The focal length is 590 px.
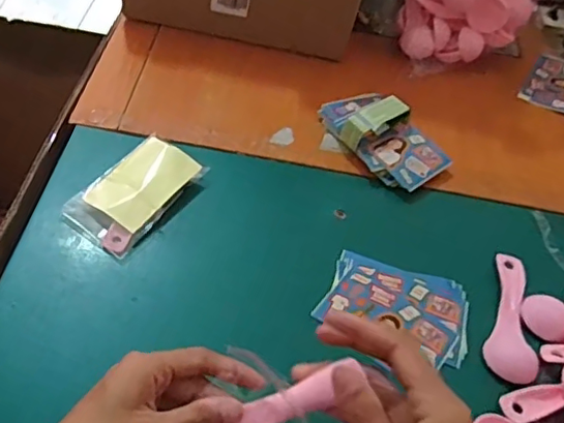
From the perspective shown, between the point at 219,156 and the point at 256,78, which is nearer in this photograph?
the point at 219,156

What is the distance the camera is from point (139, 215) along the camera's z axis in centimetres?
47.1

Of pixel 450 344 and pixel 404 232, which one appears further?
pixel 404 232

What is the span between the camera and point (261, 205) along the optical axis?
1.697ft

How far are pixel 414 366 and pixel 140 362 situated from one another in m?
0.145

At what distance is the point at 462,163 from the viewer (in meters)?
0.591

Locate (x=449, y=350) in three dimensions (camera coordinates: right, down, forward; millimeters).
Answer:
(117, 100, 461)

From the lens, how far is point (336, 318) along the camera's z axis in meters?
0.336

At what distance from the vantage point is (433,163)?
56.3 centimetres

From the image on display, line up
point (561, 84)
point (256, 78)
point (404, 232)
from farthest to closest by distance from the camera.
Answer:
point (561, 84) → point (256, 78) → point (404, 232)

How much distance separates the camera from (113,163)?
0.503 m

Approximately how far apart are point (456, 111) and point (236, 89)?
223mm

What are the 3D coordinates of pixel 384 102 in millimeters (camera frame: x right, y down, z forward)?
(91, -101, 568)

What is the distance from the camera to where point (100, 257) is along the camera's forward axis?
448mm

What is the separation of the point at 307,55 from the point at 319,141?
12.2cm

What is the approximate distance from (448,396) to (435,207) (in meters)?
0.270

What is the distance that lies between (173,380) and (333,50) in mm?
420

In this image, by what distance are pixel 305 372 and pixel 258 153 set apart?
261 mm

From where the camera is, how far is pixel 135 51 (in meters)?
0.620

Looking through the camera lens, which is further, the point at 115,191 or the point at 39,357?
the point at 115,191

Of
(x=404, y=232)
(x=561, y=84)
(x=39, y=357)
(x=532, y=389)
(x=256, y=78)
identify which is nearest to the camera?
(x=39, y=357)

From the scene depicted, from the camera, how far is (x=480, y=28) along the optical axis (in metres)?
0.656

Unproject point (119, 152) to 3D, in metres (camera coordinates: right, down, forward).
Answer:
(-0.145, -0.053, 0.510)
